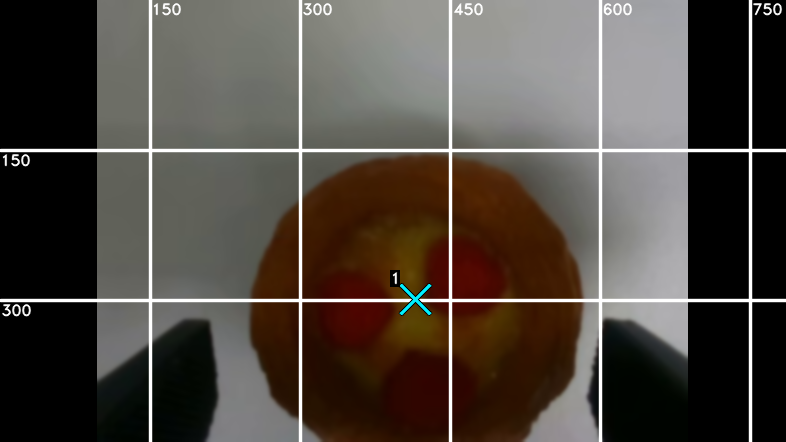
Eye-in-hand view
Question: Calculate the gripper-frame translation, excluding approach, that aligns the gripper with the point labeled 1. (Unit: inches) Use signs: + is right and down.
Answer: [0.0, -0.6]

